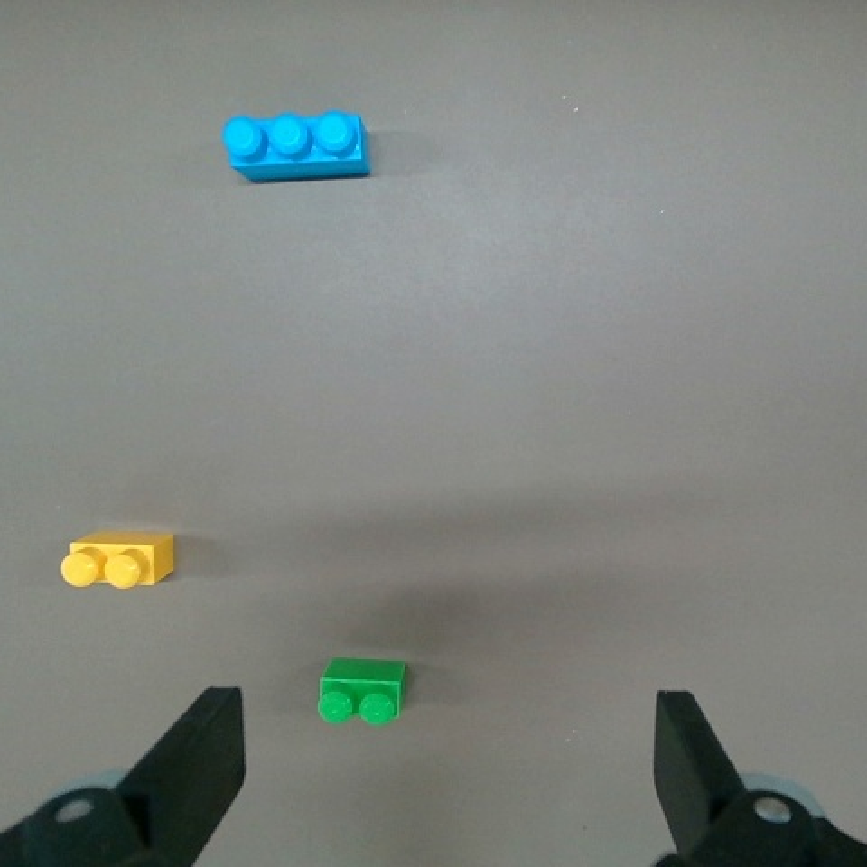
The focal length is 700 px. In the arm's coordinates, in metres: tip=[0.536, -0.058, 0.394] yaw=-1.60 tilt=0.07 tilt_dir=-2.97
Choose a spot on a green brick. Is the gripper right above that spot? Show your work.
Green brick: pixel (356, 687)
Spot straight below the gripper: (477, 441)
Offset right in the picture ≈ -0.098 m
Offset up in the picture ≈ -0.184 m
Picture right, in the arm's axes = (cos(yaw), sin(yaw)) = (cos(-1.60), sin(-1.60)) = (-0.029, -1.000)
Picture up, in the arm's axes = (-sin(yaw), cos(yaw)) = (1.000, -0.029)
Move = offset right × picture right + offset up × picture up = -0.098 × (-0.029, -1.000) + (-0.184) × (1.000, -0.029) = (-0.181, 0.103) m
New position = tip + move = (0.536, -0.058) + (-0.181, 0.103) = (0.355, 0.045) m
Distance to move = √((-0.181)² + 0.103²) = 0.208 m
Lined up (within 0.02 m)? 0.208 ≥ 0.02, so no
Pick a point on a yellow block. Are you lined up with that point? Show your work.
Yellow block: pixel (127, 560)
Spot straight below the gripper: (477, 441)
Offset right in the picture ≈ -0.261 m
Offset up in the picture ≈ -0.076 m
Picture right, in the arm's axes = (cos(yaw), sin(yaw)) = (cos(-1.60), sin(-1.60)) = (-0.029, -1.000)
Picture up, in the arm's axes = (-sin(yaw), cos(yaw)) = (1.000, -0.029)
Move = offset right × picture right + offset up × picture up = -0.261 × (-0.029, -1.000) + (-0.076) × (1.000, -0.029) = (-0.068, 0.263) m
New position = tip + move = (0.536, -0.058) + (-0.068, 0.263) = (0.468, 0.205) m
Distance to move = √((-0.068)² + 0.263²) = 0.272 m
Lined up (within 0.02 m)? 0.272 ≥ 0.02, so no
